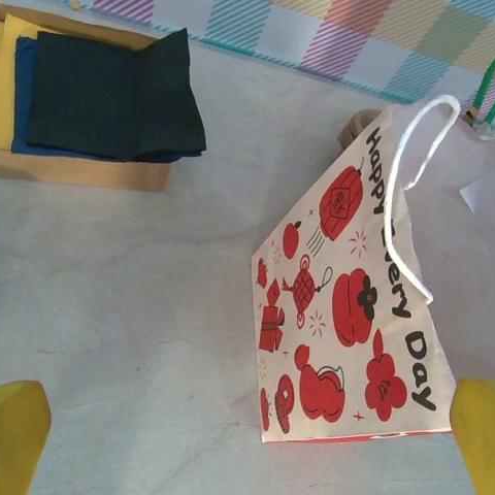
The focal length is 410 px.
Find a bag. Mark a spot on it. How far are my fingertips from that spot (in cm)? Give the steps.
Where the fingertips would meet: pixel (249, 402), depth ~ 9.3 cm
Bag: pixel (353, 363), depth ~ 28.2 cm
Forward = object depth - fingertip depth = 28.2 - 9.3 = 18.9 cm
Right of the fingertips ~ 7.4 cm
Down from the fingertips ~ 4.5 cm
Straight-line distance = sqrt(forward**2 + right**2 + down**2) = sqrt(18.9**2 + 7.4**2 + 4.5**2) = 20.8 cm
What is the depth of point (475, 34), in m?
0.68
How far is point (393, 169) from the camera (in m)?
0.24
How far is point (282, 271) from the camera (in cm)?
40.5
